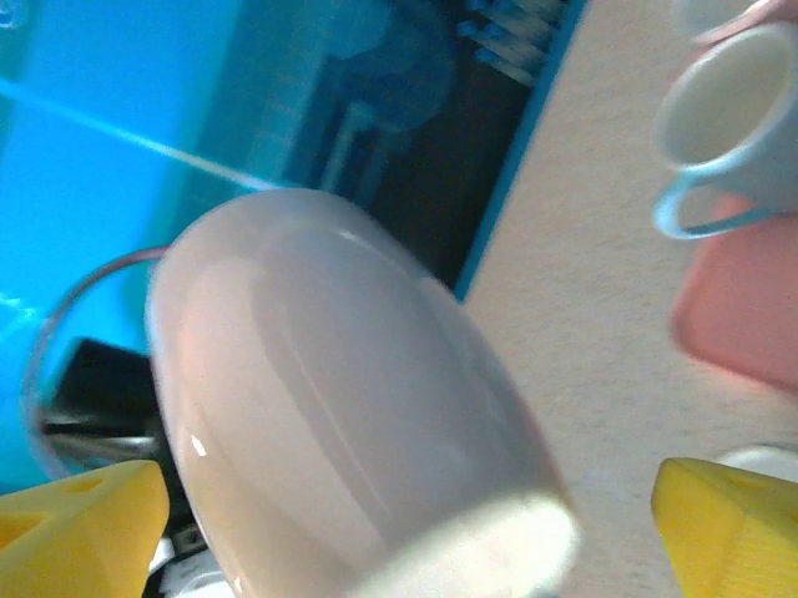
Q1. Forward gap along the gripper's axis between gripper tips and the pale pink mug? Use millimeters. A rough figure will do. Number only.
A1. 281

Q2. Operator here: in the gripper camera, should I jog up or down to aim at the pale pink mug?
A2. up

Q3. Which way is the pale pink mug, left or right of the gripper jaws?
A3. right

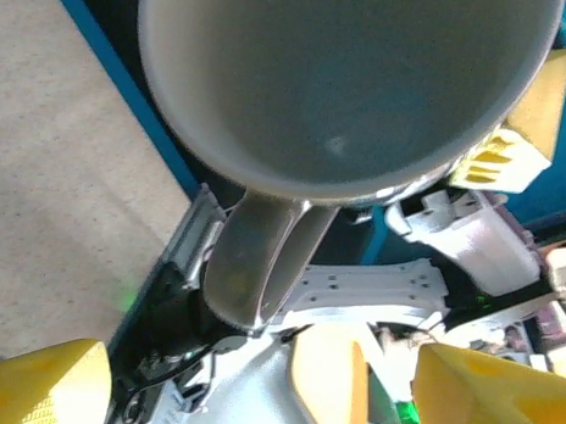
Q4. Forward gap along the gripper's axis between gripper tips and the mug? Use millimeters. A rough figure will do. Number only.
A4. 57

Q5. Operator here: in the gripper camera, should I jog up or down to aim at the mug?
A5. up

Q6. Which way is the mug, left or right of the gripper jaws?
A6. right

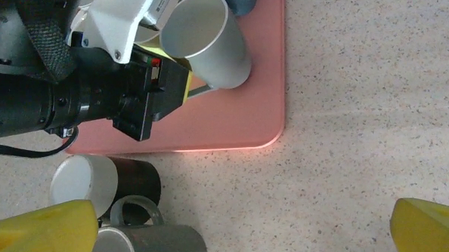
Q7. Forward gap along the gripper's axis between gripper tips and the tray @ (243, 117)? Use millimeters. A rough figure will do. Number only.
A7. 260

